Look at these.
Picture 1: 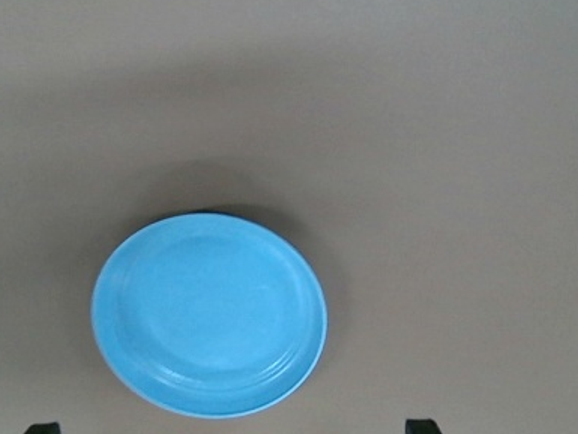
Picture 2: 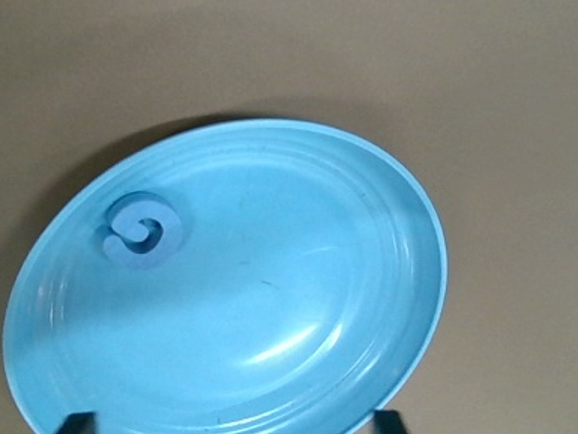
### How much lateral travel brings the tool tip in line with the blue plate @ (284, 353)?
1.8 cm right

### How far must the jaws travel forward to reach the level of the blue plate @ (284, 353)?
13.0 cm

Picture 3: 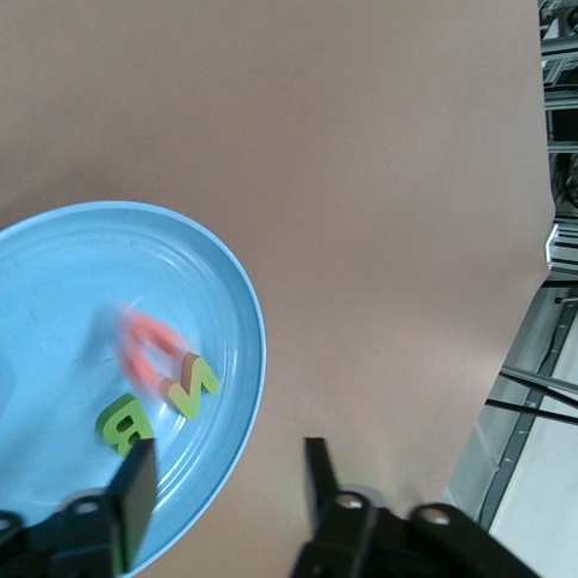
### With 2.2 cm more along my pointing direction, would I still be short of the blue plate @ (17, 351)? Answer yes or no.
Yes

